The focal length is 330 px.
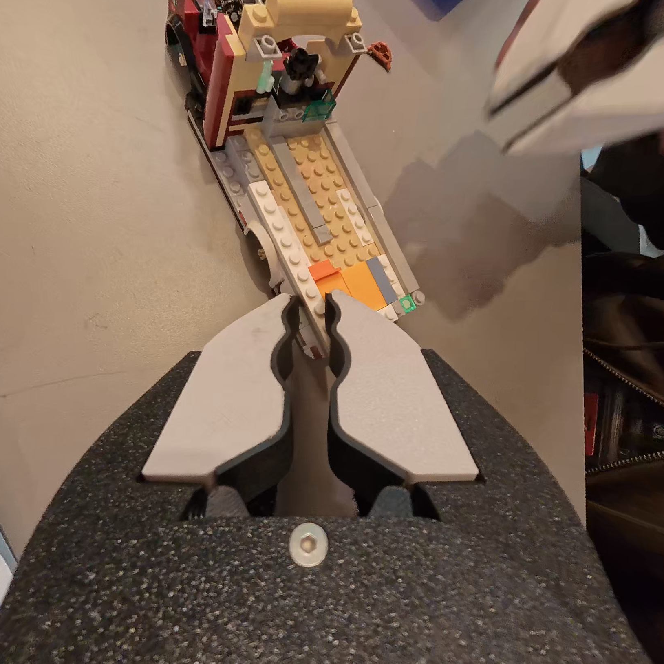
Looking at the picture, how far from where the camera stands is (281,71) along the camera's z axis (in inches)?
5.12

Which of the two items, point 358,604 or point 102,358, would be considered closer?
point 358,604

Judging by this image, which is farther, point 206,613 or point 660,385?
point 660,385

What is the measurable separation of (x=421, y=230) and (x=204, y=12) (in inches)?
6.11

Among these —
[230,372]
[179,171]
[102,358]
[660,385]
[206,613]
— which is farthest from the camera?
[660,385]

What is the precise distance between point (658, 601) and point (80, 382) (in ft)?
1.142

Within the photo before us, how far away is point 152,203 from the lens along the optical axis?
143 millimetres

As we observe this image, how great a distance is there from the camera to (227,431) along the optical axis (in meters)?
0.071

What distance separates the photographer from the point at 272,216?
0.139 m

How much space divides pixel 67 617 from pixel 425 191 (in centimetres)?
24.6

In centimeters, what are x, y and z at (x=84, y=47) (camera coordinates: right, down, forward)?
(-11.6, -13.3, 14.0)

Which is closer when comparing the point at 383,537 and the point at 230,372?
the point at 383,537

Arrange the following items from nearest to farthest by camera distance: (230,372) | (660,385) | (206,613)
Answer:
(206,613), (230,372), (660,385)

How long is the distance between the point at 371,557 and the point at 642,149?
0.364 meters

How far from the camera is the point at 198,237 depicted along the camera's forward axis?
0.150 meters

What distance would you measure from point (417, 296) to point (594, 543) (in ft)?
0.751

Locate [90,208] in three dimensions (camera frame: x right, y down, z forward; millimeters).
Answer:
(-103, -53, 131)

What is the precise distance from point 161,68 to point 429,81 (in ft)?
0.635

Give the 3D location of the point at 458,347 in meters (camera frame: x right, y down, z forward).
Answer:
(0.078, 0.008, 0.212)

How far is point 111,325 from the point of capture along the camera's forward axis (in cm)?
12.8

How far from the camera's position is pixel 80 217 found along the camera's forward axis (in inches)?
5.08

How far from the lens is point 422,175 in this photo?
0.743 ft

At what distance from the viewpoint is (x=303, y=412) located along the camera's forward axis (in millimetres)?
159
